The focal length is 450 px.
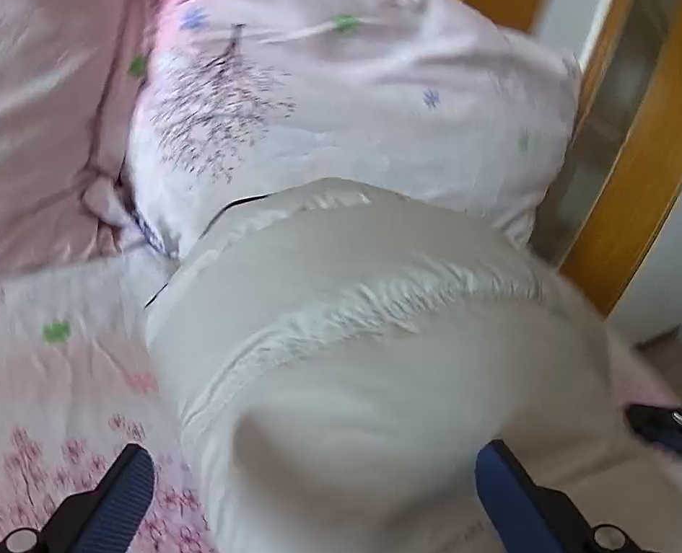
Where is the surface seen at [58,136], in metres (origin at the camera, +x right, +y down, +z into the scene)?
(-0.231, -0.125, 0.303)

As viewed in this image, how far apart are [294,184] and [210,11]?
17.9 centimetres

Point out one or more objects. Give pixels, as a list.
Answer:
- beige coat (391, 439)

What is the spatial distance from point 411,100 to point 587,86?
573 millimetres

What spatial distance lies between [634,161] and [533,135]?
4.474 ft

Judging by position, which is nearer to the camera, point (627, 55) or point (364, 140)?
point (364, 140)

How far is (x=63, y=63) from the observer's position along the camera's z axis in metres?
0.28

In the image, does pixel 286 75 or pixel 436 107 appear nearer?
pixel 286 75

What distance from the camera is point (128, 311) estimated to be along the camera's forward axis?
0.31 metres

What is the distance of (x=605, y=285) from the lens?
1574mm

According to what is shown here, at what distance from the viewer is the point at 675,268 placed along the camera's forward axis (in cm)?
173.7

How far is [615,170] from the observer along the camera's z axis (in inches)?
59.07

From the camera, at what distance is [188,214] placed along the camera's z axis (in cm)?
37.4

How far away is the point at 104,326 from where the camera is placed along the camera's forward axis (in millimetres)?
293

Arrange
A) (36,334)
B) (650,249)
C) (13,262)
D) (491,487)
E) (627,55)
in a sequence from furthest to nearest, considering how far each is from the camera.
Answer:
(650,249)
(627,55)
(13,262)
(36,334)
(491,487)

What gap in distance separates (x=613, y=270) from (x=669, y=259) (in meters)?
0.40

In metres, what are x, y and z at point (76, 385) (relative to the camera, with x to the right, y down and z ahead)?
(-0.169, 0.066, 0.241)

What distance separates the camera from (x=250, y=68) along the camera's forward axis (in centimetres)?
35.2
